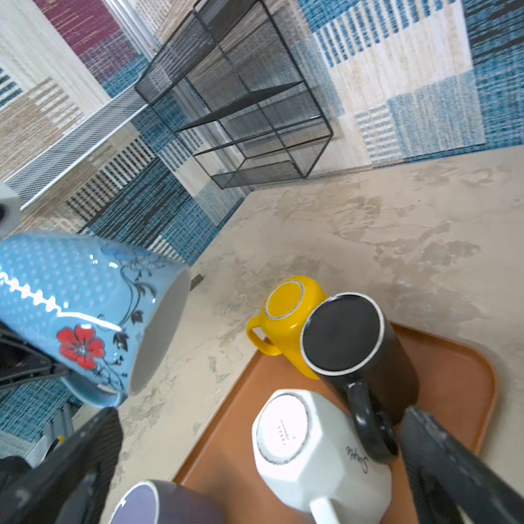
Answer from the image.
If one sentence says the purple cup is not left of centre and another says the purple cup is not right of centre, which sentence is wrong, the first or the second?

The first.

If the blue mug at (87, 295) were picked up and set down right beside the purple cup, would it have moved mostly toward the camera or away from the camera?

Away from the camera.

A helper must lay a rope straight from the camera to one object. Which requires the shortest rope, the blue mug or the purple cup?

The blue mug.

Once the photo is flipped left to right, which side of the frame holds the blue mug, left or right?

Right.

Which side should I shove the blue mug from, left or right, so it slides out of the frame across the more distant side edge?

Left.

